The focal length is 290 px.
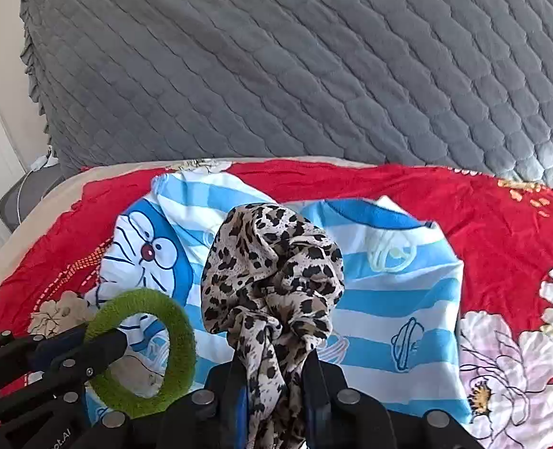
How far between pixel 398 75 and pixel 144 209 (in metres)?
0.393

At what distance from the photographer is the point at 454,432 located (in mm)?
50

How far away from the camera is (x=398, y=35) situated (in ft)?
1.089

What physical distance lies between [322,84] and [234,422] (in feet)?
1.432

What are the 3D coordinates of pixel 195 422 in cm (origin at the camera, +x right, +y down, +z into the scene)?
(-2.1, 5.0, 6.0)

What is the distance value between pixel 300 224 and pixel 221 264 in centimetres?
3.8

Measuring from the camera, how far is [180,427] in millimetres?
57

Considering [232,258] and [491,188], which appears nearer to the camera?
[232,258]

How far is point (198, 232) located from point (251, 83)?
0.910 feet

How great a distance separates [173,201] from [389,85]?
0.355 meters

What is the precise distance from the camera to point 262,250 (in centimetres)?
11.3

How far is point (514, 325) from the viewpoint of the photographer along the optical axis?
0.168m

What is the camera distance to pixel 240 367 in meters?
0.088

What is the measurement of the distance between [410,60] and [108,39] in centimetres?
47.6

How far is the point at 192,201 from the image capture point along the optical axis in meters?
0.244

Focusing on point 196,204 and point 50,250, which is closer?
point 196,204

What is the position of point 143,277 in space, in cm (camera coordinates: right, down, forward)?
(-12.1, 4.5, 24.1)

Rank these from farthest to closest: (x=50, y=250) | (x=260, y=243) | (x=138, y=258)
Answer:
(x=50, y=250) > (x=138, y=258) > (x=260, y=243)

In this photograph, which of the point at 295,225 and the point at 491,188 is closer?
the point at 295,225

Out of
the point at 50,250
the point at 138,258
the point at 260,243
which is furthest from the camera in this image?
the point at 50,250

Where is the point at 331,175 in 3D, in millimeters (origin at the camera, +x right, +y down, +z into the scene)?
(68, -62, 356)

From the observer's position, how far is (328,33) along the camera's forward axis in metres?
0.347

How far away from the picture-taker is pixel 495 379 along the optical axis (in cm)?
14.3
